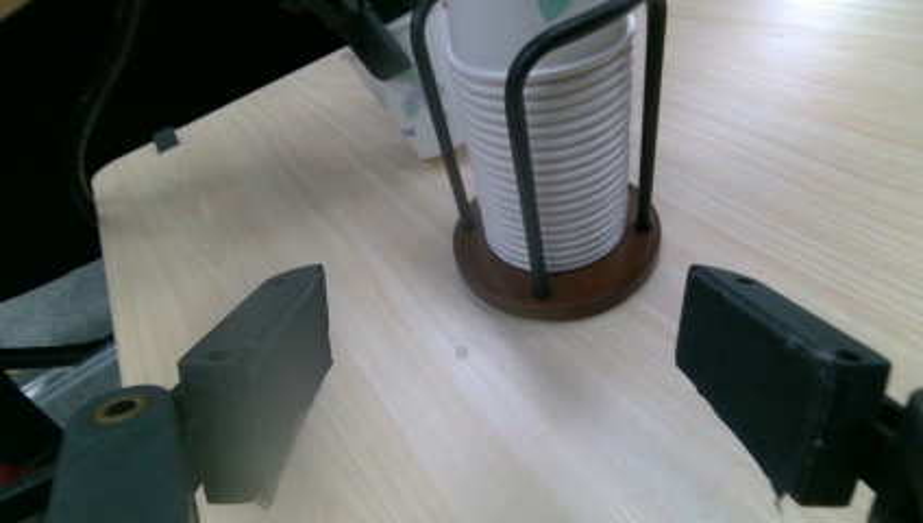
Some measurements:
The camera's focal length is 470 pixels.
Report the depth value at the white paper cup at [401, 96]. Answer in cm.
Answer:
28.2
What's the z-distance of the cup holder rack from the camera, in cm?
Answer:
21.6
